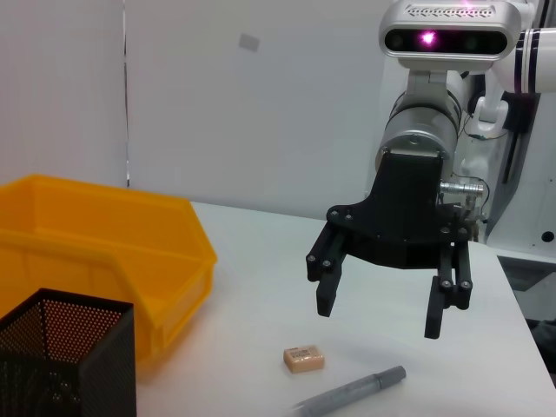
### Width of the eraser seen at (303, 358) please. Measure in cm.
2.3 cm

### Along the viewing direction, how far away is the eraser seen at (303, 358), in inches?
19.0 in

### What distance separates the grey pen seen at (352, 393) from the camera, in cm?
44.6 cm

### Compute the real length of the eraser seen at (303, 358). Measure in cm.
3.6 cm

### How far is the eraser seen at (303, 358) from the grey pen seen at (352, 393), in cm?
5.6 cm

